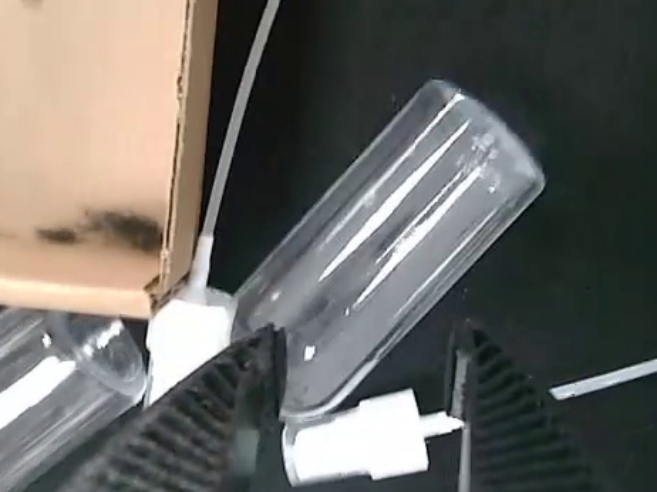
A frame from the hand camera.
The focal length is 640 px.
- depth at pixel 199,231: 189 millimetres
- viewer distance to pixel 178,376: 178 millimetres
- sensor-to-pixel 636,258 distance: 196 millimetres
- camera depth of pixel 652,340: 200 millimetres
